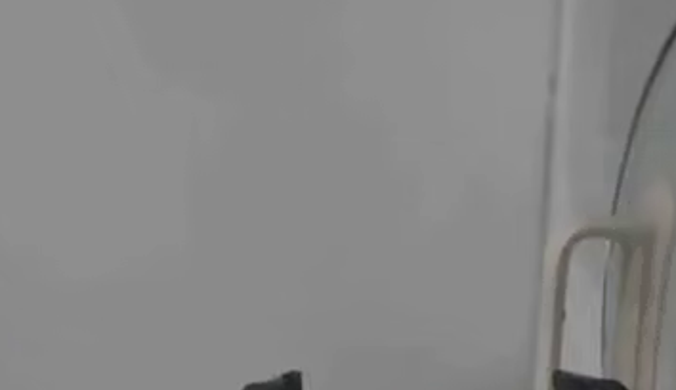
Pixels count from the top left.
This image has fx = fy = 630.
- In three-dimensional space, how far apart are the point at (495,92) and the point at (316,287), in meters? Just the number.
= 0.279
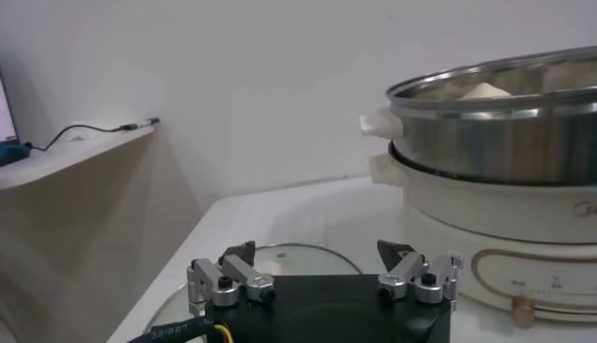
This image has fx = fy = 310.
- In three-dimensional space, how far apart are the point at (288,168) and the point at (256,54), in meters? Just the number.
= 0.262
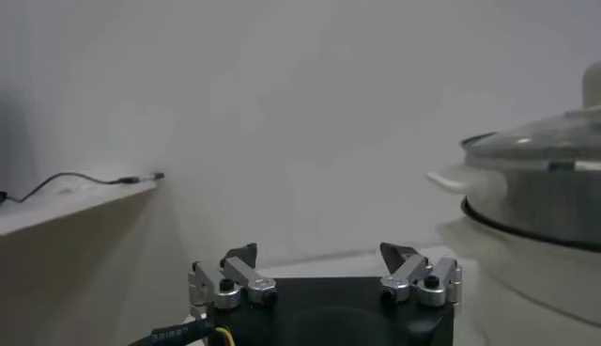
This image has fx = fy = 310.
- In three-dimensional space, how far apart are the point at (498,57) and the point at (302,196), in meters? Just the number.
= 0.450
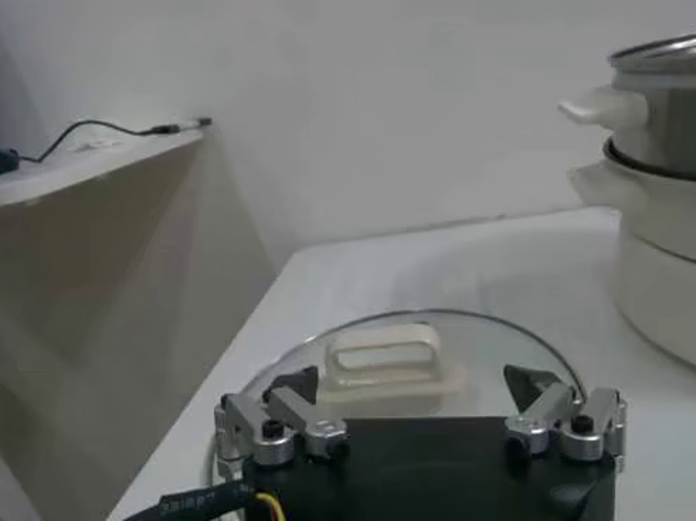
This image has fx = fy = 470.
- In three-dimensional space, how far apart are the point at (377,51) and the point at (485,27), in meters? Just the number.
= 0.145
